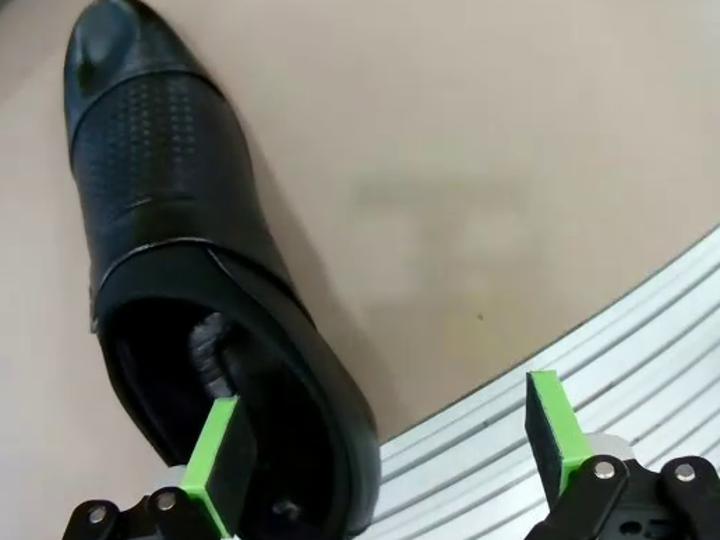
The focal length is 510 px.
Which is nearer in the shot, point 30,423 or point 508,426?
point 30,423

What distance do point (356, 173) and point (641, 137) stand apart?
0.480 feet

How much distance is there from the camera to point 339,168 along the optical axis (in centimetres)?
23.5

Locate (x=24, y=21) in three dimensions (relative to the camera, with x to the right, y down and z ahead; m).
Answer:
(-0.212, -0.152, 0.239)

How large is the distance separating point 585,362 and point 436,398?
0.191 m

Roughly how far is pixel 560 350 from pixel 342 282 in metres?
0.217

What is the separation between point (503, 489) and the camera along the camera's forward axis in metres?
0.382

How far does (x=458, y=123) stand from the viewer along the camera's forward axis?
0.754ft

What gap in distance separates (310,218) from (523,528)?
332 millimetres

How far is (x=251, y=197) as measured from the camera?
0.649ft

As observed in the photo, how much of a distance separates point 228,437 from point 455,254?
0.141 meters

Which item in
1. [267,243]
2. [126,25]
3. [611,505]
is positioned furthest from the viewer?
[126,25]

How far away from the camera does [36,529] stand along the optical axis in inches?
10.51

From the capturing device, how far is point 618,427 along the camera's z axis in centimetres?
37.1

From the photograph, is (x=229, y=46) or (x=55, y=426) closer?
(x=229, y=46)

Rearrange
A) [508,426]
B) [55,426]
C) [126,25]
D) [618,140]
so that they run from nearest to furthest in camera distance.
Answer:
1. [126,25]
2. [618,140]
3. [55,426]
4. [508,426]

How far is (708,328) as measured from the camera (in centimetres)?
35.9

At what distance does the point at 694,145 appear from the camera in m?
0.222

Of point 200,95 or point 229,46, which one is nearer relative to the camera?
point 200,95

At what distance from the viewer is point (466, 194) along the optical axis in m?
0.232

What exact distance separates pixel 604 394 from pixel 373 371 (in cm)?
23.6

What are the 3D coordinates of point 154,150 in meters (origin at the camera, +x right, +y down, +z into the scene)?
(-0.078, -0.045, 0.178)

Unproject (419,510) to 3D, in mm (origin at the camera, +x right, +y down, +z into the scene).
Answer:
(48, 200, 388)
